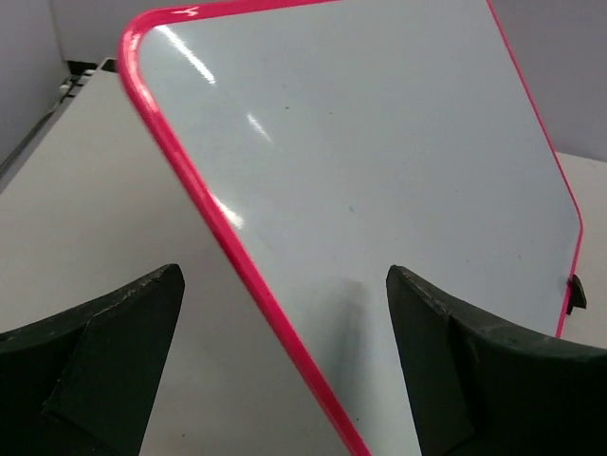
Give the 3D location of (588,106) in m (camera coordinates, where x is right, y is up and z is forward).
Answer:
(0.468, 0.200, 0.590)

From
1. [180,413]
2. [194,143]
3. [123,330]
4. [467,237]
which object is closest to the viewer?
[123,330]

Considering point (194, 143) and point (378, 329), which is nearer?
point (194, 143)

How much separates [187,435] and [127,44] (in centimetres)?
20.4

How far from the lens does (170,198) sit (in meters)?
0.349

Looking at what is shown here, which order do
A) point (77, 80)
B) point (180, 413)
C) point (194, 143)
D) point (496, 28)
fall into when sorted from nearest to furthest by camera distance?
point (194, 143)
point (180, 413)
point (496, 28)
point (77, 80)

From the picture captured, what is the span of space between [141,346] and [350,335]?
85 mm

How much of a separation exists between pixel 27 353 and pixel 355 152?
0.157 m

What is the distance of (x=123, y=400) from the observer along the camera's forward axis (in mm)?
100

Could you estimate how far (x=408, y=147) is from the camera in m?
0.222

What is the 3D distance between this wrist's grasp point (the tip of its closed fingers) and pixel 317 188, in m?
0.042

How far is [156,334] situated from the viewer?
0.122 m

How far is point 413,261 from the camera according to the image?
7.84 inches

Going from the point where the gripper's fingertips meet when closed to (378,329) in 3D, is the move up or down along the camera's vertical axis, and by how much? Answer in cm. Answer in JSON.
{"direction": "down", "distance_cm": 2.8}

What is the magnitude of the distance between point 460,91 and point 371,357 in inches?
9.08

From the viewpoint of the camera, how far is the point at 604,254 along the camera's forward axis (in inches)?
17.86

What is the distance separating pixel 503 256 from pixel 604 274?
0.255m

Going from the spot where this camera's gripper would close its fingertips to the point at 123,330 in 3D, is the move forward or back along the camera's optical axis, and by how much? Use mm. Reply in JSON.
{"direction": "back", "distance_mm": 49}

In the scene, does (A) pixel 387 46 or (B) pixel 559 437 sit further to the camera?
(A) pixel 387 46

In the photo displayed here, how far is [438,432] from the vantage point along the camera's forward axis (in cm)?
9.5

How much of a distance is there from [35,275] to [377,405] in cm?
24.7

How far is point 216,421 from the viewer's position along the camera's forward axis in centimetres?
22.5

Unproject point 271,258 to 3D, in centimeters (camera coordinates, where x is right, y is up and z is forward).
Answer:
(-0.9, -1.0, 14.1)

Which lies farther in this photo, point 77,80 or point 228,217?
point 77,80

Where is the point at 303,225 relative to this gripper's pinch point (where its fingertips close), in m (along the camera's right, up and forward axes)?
(0.009, 0.019, 0.006)

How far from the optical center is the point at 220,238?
131 mm

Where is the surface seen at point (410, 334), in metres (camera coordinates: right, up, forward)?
(0.037, -0.033, 0.120)
